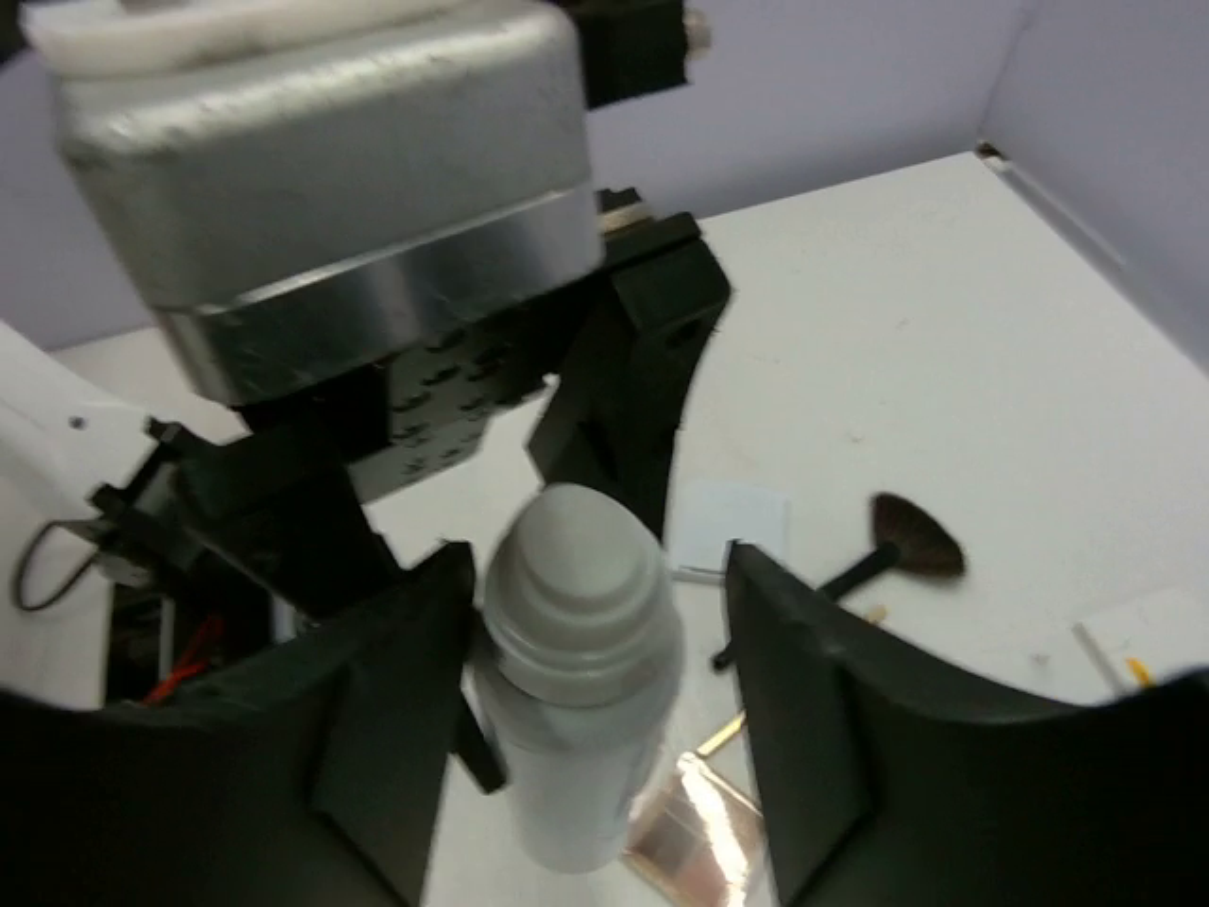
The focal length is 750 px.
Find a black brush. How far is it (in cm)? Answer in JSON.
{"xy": [890, 548], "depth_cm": 49.4}
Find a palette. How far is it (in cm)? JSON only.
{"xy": [692, 832], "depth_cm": 41.1}
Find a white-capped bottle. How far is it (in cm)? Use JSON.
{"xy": [569, 747], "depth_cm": 13.6}
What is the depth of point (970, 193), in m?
0.716
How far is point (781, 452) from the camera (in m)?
0.557
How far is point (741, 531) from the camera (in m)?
0.510
